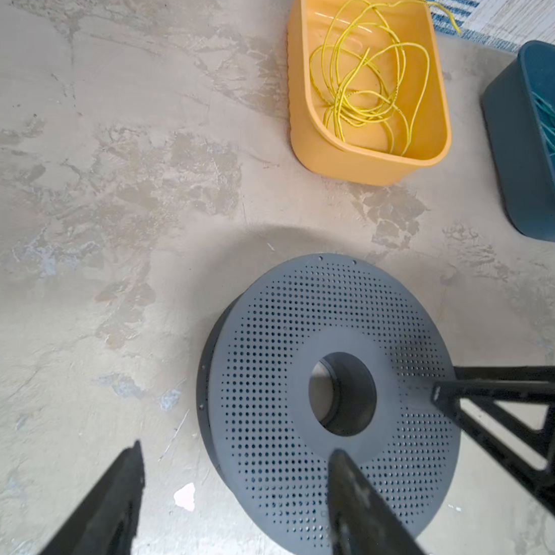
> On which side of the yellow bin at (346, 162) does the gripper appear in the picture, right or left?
left
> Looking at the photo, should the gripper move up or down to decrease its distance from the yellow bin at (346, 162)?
up
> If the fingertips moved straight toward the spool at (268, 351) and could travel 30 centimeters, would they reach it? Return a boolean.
True
